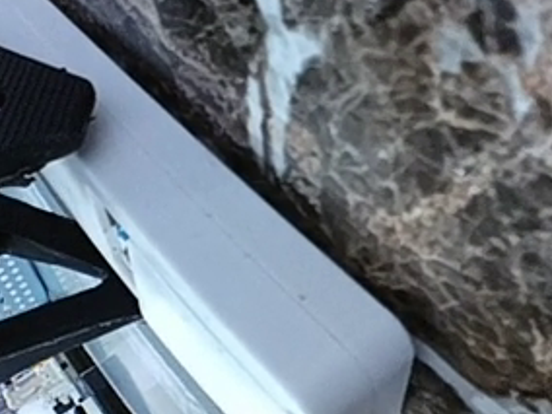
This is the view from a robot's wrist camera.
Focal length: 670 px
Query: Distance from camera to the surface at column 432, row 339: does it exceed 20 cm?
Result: Nope.
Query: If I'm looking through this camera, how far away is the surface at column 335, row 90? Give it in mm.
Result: 76 mm.
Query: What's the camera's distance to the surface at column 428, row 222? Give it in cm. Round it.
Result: 7 cm.
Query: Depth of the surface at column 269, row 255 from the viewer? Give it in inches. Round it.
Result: 4 in.
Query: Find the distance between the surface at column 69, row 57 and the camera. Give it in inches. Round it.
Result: 5 in.
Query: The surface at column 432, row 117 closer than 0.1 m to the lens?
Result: Yep.
